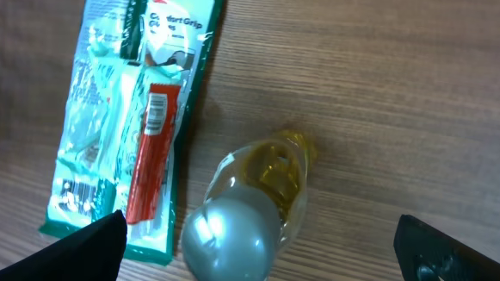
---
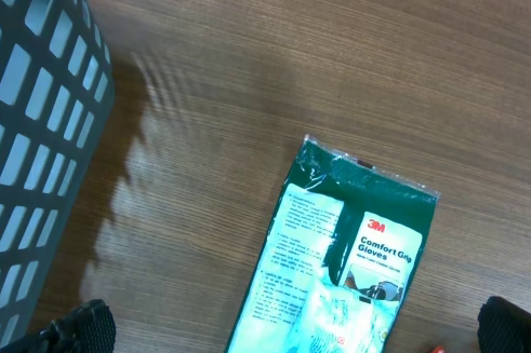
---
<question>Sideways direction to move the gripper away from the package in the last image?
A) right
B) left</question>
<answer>B) left</answer>
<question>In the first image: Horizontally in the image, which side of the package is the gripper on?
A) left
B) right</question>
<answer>B) right</answer>
